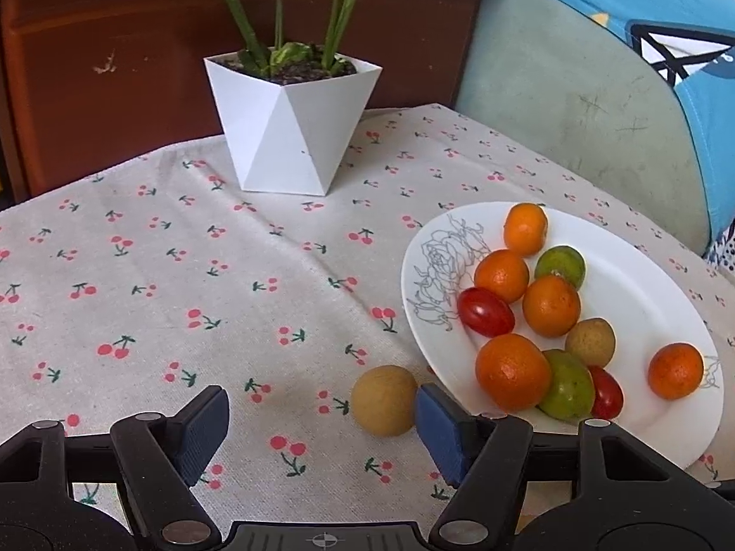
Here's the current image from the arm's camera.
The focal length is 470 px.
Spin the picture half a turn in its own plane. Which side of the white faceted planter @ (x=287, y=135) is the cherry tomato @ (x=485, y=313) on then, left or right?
Left
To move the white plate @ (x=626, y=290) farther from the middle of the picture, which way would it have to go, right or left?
Right
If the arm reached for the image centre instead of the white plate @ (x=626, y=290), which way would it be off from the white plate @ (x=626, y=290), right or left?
Left
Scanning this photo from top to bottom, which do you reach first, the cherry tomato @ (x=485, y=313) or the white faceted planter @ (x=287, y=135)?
The white faceted planter
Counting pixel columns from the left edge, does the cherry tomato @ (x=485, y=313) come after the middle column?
Yes
